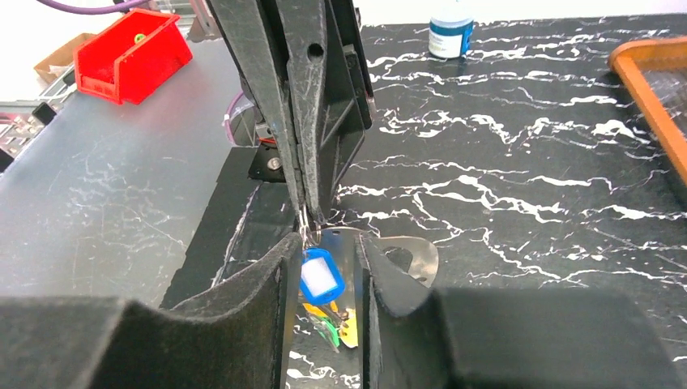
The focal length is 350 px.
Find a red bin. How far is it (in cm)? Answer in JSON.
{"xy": [137, 53], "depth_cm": 55.9}
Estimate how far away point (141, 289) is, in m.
0.39
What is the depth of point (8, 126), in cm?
60.8
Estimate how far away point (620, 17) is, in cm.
55.1
